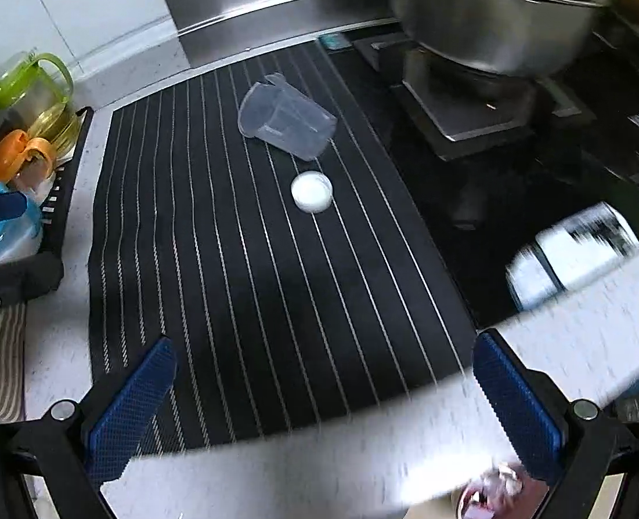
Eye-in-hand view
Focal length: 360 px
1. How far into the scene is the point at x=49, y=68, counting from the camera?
Roughly 32.4 cm from the viewpoint.
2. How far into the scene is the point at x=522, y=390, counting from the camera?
Roughly 7.5 cm from the viewpoint.
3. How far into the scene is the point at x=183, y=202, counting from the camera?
Roughly 31.7 cm from the viewpoint.
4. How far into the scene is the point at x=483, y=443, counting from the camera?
Roughly 19.8 cm from the viewpoint.
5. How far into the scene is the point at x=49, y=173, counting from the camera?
Roughly 33.4 cm from the viewpoint.
